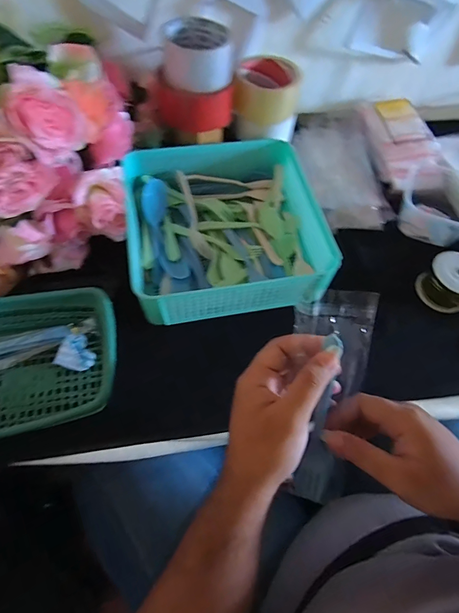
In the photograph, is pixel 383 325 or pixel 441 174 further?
pixel 441 174

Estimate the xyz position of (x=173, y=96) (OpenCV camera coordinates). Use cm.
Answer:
(-7.8, -29.0, 49.6)

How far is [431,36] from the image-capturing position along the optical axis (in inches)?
22.34

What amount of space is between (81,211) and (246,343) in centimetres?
26.4

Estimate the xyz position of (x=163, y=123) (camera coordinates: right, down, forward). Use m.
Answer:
(-0.097, -0.271, 0.531)

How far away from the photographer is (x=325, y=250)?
0.456 m

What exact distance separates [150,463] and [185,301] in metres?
0.203

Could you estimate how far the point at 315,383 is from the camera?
26.6 centimetres

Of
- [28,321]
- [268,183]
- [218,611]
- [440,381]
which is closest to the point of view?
[218,611]

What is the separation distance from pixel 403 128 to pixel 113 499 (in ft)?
2.312

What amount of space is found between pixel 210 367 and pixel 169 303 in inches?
3.98

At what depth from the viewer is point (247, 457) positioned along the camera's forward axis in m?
0.266

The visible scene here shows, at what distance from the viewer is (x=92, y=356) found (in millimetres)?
430

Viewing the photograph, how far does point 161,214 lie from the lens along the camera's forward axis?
0.521 meters

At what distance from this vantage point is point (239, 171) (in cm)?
55.5

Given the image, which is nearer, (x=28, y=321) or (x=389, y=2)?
(x=28, y=321)

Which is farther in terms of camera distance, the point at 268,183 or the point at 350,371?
the point at 268,183

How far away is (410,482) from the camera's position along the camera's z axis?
0.275m

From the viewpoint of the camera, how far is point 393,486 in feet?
0.912

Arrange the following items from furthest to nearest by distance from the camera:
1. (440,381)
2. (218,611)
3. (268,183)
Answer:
(268,183) → (440,381) → (218,611)

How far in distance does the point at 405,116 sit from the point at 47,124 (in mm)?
552

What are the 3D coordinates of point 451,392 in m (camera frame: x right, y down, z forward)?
(0.310, 0.121, 0.502)

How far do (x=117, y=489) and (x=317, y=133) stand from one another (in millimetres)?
648
